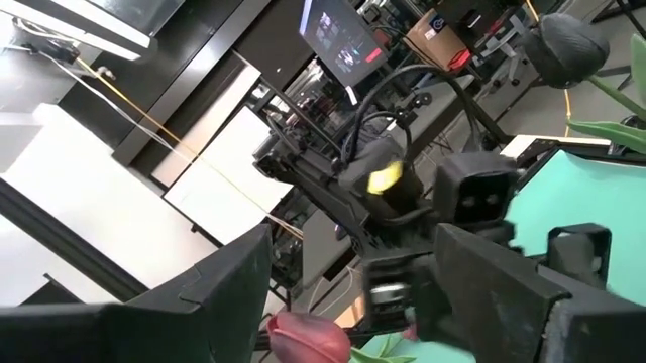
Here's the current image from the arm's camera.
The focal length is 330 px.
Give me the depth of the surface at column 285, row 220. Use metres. about 3.35 meters
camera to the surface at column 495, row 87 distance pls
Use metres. about 3.29 meters
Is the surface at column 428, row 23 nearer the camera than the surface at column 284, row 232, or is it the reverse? the surface at column 428, row 23
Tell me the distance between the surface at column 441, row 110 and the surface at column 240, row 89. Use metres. about 2.87 meters
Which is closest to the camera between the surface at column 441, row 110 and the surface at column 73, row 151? the surface at column 441, row 110
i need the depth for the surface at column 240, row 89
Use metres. about 3.39 meters
